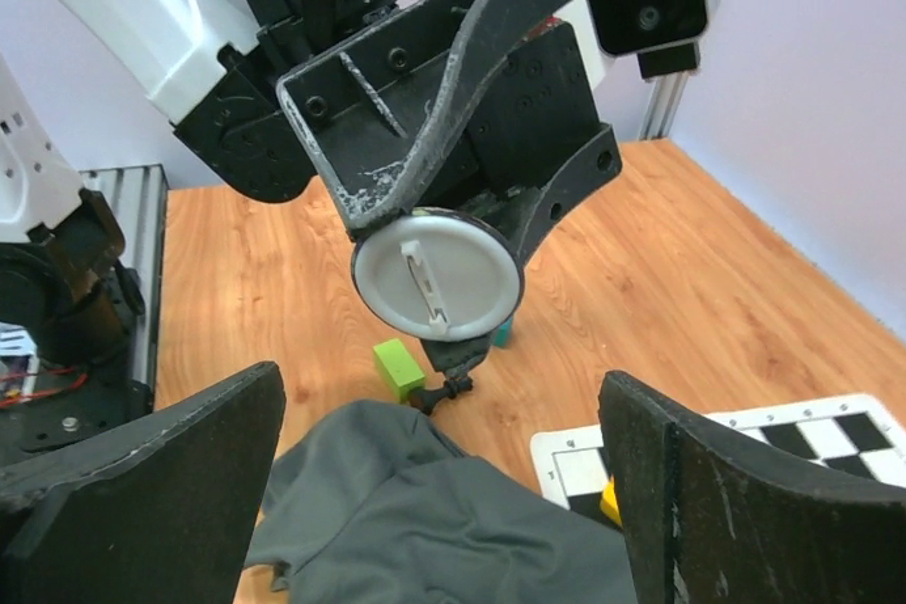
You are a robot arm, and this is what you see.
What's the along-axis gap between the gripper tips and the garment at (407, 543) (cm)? 3.1 cm
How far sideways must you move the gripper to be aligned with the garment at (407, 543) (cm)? 2.8 cm left
